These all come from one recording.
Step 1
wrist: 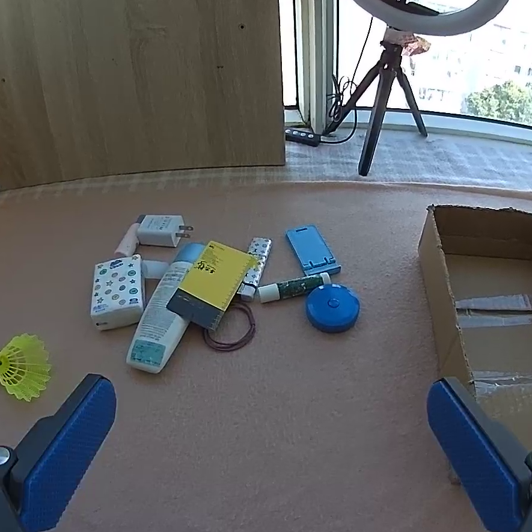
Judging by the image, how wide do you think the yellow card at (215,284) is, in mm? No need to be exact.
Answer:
Approximately 51 millimetres.
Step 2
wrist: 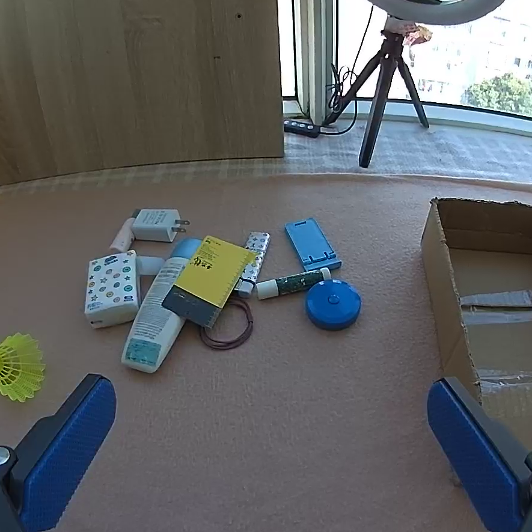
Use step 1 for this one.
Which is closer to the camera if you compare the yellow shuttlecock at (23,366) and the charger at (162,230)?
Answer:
It's the yellow shuttlecock.
